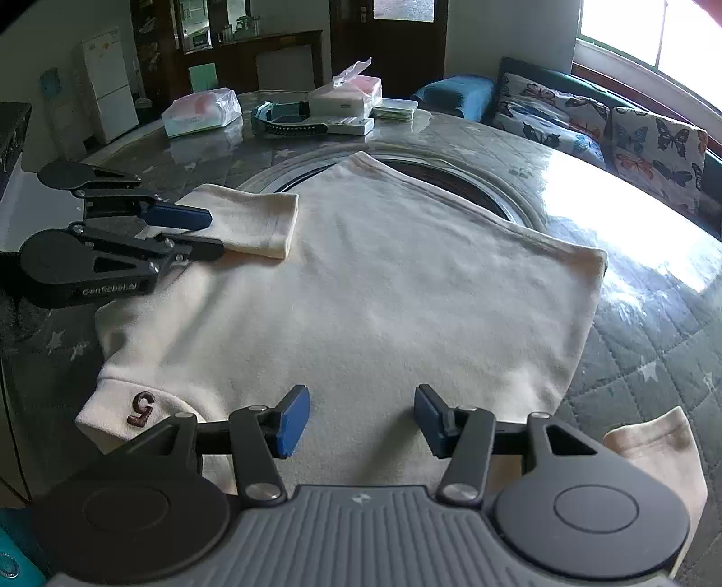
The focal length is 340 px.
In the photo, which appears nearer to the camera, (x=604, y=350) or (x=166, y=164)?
(x=604, y=350)

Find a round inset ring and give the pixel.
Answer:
[452,181]

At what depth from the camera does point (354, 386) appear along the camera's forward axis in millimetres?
177

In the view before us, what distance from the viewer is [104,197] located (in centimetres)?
16.8

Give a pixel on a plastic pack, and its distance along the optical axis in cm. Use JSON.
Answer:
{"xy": [200, 110], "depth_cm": 45.1}

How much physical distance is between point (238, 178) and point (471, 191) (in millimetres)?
260

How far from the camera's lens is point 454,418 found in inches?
4.05

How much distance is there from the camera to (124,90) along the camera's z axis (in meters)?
2.50

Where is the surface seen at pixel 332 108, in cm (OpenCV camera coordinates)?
(-4.2, -30.3, 43.1)

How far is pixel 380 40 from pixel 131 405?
106.17 inches

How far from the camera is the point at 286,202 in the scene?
10.58 inches

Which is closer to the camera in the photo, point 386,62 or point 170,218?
point 170,218

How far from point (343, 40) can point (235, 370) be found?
269.6cm

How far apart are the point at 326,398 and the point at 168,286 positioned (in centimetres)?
14.2

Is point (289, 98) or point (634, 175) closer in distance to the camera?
point (289, 98)

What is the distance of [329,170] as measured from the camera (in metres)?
0.33

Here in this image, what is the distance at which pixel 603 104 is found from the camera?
115.8cm

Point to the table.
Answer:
(654, 361)

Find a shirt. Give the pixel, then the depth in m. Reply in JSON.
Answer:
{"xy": [382, 288], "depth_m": 0.228}

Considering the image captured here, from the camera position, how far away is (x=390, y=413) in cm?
16.7

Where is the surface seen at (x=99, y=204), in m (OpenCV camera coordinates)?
(-0.179, -0.074, 0.168)
